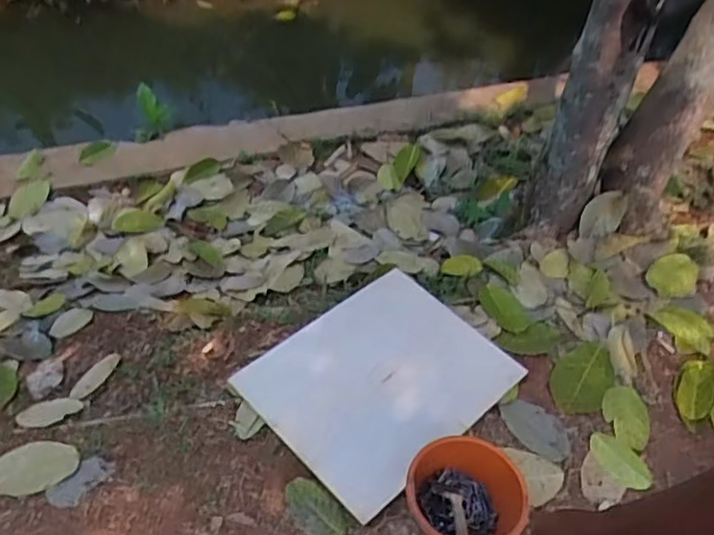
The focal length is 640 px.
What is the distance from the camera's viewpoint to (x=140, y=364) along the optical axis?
172.2cm

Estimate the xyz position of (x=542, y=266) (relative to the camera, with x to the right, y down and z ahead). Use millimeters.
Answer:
(592, -3, 2034)

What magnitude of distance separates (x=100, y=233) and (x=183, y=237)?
317 millimetres

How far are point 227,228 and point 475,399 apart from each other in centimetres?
133.1

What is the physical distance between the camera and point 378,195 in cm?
289.0

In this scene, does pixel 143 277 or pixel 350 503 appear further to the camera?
pixel 143 277

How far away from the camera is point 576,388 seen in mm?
1674

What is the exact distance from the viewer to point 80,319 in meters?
1.922

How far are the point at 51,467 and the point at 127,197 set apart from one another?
1.433m

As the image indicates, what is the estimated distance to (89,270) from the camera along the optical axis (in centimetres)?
227.4

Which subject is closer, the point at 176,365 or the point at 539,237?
the point at 176,365

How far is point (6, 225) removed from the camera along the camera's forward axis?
248.8cm

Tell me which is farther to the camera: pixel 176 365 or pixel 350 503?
pixel 176 365

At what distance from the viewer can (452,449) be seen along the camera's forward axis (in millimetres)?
1374

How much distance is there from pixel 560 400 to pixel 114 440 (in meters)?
1.106

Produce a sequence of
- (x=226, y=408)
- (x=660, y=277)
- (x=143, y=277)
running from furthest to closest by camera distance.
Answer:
(x=143, y=277)
(x=660, y=277)
(x=226, y=408)

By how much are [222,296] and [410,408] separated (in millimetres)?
753

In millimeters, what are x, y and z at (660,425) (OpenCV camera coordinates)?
(783, 407, 1622)

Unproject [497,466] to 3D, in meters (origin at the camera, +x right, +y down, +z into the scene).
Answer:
(0.307, 0.434, 1.372)

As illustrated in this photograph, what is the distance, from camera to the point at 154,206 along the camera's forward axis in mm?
2573

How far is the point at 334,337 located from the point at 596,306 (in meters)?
0.812

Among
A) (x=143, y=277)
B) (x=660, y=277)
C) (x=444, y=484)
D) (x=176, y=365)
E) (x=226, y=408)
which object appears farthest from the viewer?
(x=143, y=277)

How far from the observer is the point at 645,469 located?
151.6 centimetres
